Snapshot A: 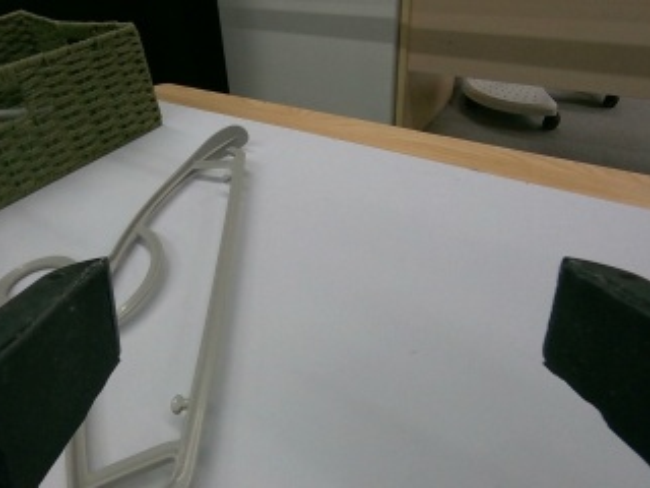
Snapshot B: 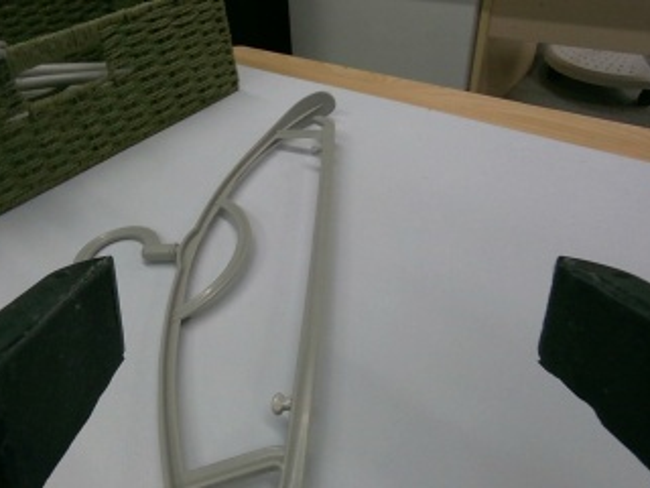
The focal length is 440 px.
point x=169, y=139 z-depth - 44.6 cm
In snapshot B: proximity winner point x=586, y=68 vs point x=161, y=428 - Point x=161, y=428
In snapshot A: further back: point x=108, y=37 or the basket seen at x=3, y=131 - Point x=108, y=37
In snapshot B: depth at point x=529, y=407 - 21.7 cm
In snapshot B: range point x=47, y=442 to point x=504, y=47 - 173.4 cm
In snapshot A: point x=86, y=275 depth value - 7.6 cm
